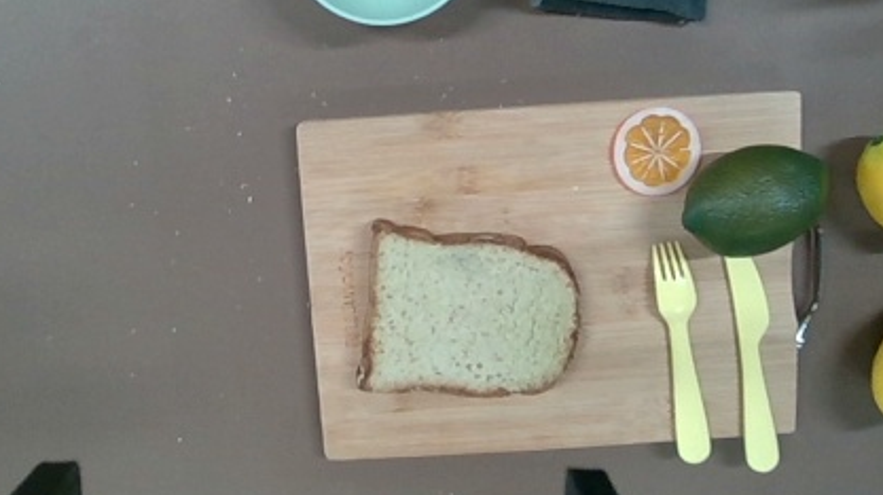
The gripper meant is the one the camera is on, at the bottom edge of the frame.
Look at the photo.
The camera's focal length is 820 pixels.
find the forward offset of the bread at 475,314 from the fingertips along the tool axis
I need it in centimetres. 37.0 centimetres from the fingertips.
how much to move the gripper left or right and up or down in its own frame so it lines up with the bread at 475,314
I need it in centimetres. Shift 7.4 centimetres to the right and 6.5 centimetres down.
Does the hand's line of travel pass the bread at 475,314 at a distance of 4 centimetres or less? No.
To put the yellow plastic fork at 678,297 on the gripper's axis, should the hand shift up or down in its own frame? Shift down.
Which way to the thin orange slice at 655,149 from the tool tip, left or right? Hmm, right.
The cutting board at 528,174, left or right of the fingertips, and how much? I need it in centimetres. 10.9 centimetres to the right, approximately.
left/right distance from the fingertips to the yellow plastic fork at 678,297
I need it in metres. Around 0.209 metres to the right.
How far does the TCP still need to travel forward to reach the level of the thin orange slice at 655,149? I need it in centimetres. Something like 37.4 centimetres.
